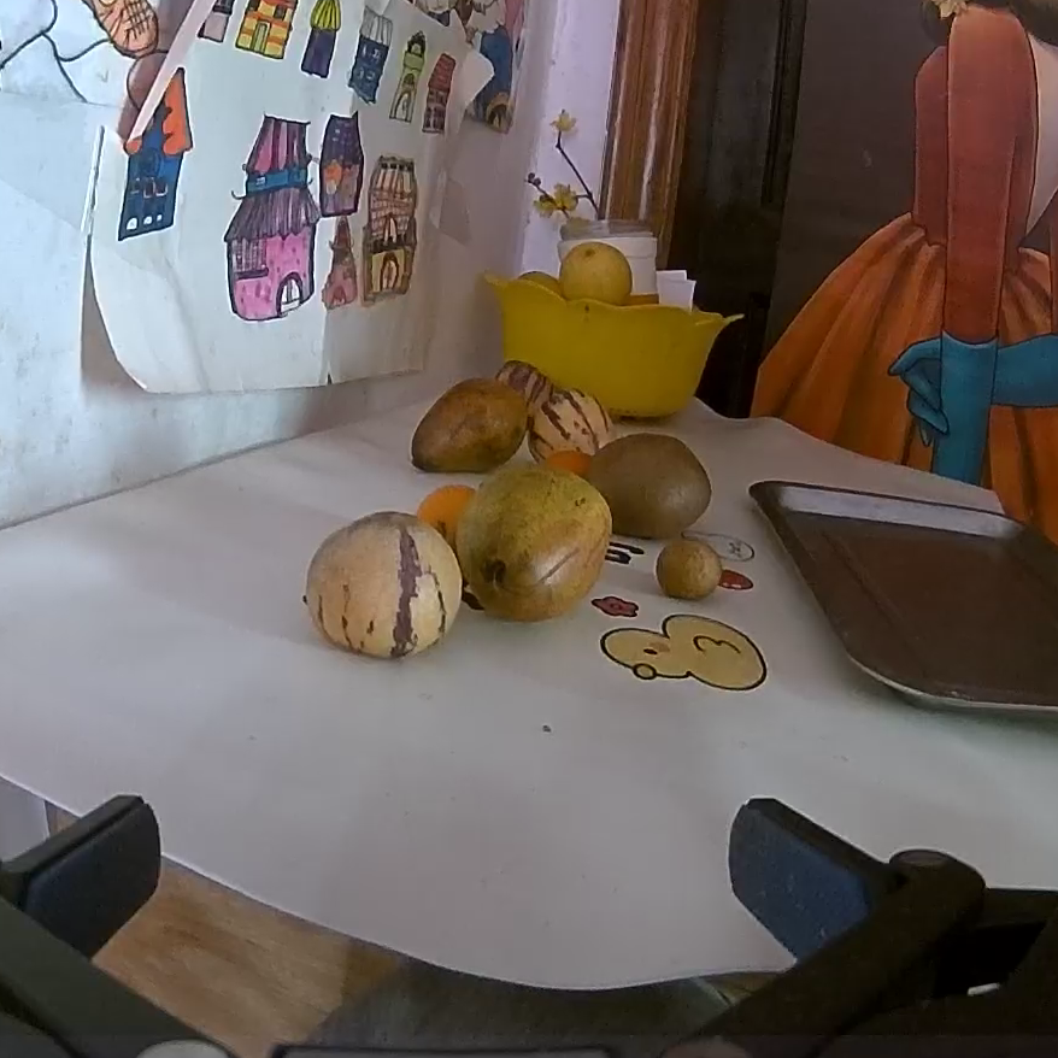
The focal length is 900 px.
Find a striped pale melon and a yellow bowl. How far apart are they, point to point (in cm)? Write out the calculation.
Striped pale melon: at (382, 587), depth ≈ 26.3 cm
Yellow bowl: at (607, 344), depth ≈ 66.1 cm
Difference across the image ≈ 23.7 cm
Depth difference = 66.1 - 26.3 = 39.8 cm
Straight-line distance = √(difference across the image² + depth difference²) = √(23.7² + 39.8²) = 46.3 cm
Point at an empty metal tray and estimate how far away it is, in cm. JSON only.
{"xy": [981, 611], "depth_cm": 39.4}
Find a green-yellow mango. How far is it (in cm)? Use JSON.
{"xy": [530, 540], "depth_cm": 29.2}
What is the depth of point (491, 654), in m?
0.293
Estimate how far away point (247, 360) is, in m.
0.443
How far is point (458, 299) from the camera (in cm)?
71.4
